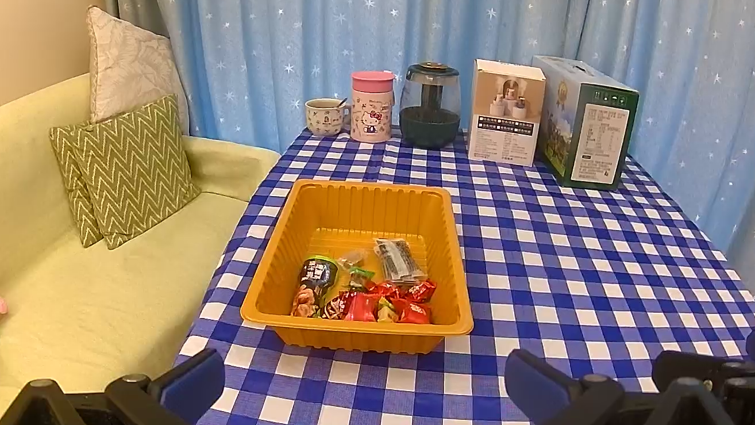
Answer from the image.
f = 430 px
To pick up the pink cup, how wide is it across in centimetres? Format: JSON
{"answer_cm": 8.6}

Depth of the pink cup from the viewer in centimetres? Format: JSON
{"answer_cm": 85.3}

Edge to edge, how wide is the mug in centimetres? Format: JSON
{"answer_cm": 8.3}

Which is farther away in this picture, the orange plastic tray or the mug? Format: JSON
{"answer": "mug"}

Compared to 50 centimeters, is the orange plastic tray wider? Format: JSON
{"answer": false}

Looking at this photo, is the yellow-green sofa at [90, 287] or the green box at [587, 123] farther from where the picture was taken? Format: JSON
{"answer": "yellow-green sofa"}

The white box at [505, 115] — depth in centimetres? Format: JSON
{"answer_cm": 77.4}

